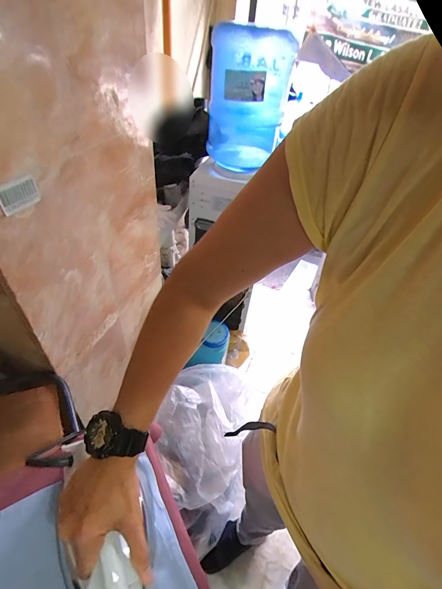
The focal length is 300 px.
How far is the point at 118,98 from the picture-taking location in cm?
51.8

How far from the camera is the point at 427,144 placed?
172 millimetres

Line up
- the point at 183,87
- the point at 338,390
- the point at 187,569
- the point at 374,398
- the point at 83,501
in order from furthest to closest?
the point at 183,87, the point at 187,569, the point at 83,501, the point at 338,390, the point at 374,398

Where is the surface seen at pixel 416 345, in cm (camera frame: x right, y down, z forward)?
(12.1, 3.2, 18.9)

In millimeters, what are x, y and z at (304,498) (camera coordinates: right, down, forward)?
(87, 214, 319)

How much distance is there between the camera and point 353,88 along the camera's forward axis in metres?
0.190

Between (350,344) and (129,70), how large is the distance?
23.09 inches

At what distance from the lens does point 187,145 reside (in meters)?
1.178

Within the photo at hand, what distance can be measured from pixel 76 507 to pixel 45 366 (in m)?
0.334

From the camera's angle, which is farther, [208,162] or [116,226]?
[208,162]

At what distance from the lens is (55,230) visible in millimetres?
479

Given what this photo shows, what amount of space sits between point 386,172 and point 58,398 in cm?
62.2

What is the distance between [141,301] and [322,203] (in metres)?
0.680

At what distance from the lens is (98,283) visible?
63.1cm

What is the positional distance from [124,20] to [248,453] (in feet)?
2.592

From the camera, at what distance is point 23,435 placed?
1.686ft

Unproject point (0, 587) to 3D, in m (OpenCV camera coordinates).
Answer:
(-0.268, 0.356, 0.369)

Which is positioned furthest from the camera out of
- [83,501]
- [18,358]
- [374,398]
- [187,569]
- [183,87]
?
[183,87]

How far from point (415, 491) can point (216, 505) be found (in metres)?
0.935

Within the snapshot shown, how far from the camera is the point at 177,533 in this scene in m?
0.443

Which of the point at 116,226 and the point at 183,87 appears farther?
the point at 183,87

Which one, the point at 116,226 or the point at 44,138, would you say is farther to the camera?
the point at 116,226

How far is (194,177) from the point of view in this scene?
3.616ft
